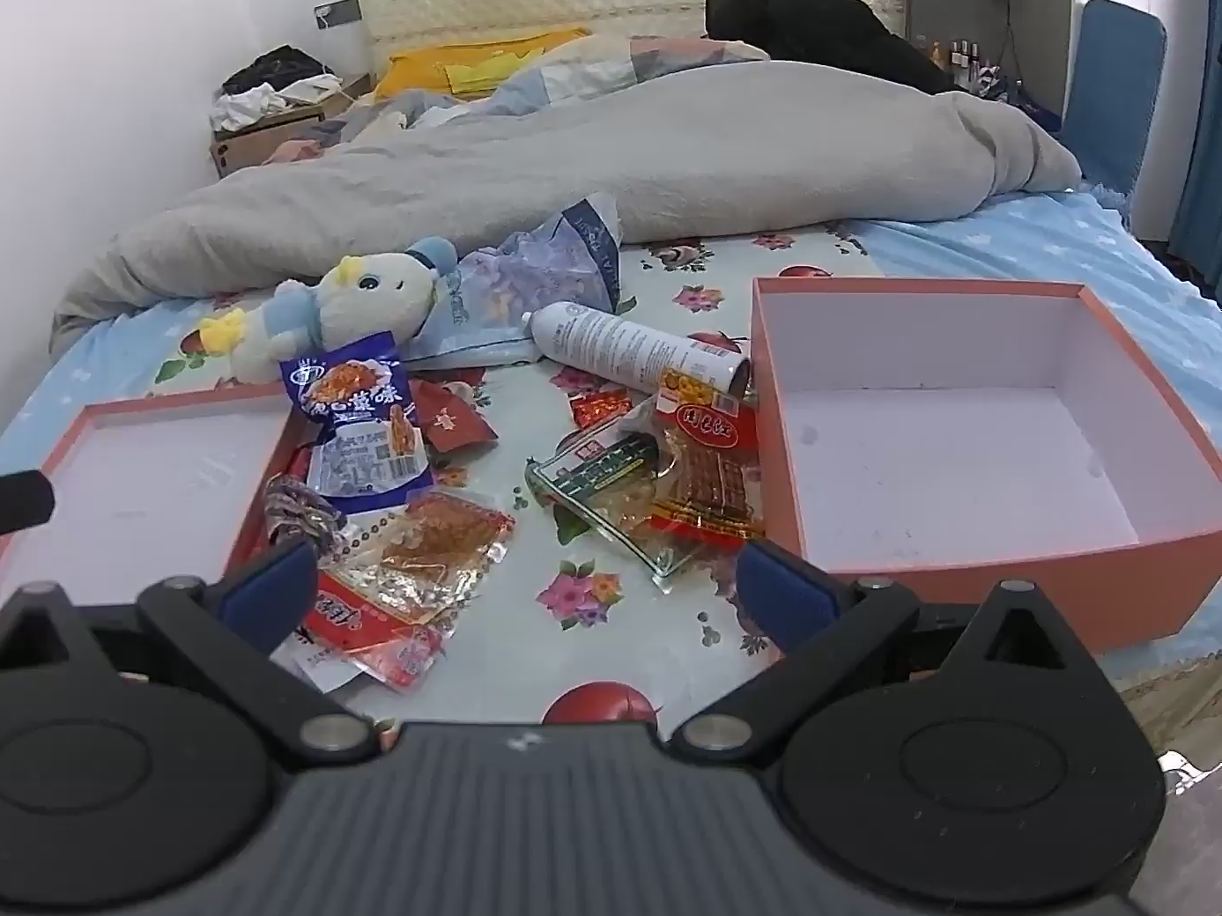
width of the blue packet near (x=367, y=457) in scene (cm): 8.8
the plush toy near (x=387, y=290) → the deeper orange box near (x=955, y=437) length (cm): 54.7
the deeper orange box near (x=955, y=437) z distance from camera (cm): 47.8
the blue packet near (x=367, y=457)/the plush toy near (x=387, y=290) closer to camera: blue packet
